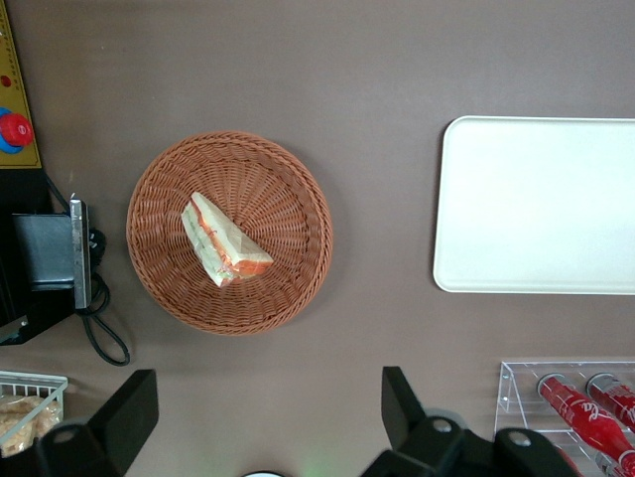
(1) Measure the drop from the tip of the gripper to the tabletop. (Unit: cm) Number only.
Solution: 43.8
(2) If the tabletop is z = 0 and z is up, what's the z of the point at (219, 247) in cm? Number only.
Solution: 11.0
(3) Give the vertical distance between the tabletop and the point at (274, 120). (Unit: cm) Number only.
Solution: 0.0
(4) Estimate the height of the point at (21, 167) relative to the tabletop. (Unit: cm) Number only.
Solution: 5.3
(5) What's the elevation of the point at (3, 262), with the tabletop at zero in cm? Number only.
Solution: 11.8
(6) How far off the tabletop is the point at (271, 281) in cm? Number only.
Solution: 1.5
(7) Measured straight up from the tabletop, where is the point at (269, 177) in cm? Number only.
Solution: 1.7
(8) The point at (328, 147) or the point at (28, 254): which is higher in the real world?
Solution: point at (28, 254)
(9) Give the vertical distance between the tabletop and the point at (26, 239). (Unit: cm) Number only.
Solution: 7.0
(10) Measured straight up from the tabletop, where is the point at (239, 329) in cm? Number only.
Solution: 5.6
